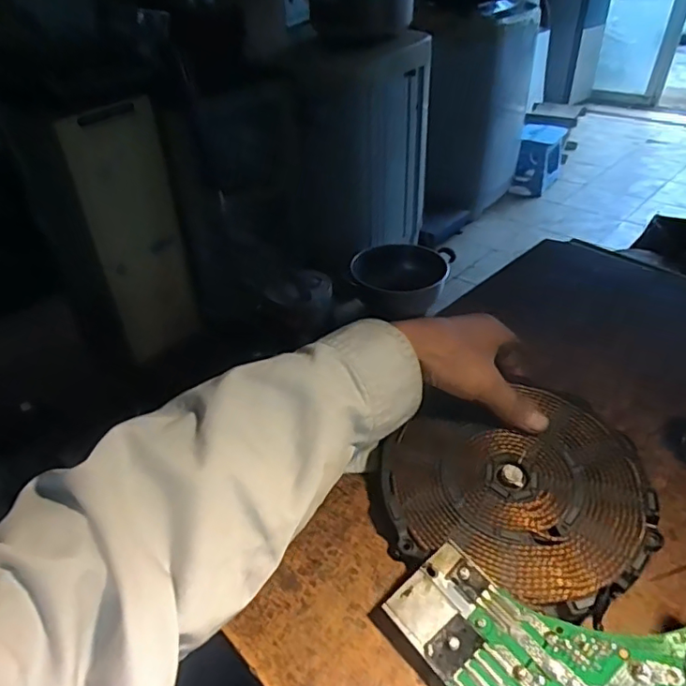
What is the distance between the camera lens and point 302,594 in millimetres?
353

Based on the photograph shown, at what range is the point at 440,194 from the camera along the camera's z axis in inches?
92.34

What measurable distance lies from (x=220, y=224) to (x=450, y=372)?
1373 mm

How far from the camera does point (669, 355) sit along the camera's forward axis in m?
0.534

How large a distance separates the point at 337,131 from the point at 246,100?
1.122 feet

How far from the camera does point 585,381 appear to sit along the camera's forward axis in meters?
0.509

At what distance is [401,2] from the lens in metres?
1.760

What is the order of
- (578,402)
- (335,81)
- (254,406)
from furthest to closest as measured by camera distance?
1. (335,81)
2. (578,402)
3. (254,406)

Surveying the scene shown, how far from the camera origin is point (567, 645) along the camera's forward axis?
1.003 ft

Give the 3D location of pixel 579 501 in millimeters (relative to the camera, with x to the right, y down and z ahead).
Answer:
(162, 110, 385)

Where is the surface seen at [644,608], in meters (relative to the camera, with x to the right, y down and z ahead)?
(0.190, 0.170, 0.357)

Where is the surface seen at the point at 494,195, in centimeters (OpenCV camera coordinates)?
(73.8, -73.0, 272.9)

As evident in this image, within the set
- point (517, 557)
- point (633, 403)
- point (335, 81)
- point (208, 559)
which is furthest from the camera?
point (335, 81)

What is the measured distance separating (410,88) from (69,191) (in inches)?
46.83

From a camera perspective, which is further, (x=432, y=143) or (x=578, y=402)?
(x=432, y=143)

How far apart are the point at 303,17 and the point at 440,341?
2241 mm

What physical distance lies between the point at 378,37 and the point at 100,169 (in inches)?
41.91

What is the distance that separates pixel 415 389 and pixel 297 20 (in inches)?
89.23

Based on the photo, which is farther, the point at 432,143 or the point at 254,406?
the point at 432,143

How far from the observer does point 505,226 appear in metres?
2.645

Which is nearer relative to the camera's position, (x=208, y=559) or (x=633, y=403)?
(x=208, y=559)

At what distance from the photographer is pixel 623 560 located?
356mm

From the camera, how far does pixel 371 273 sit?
6.498 ft
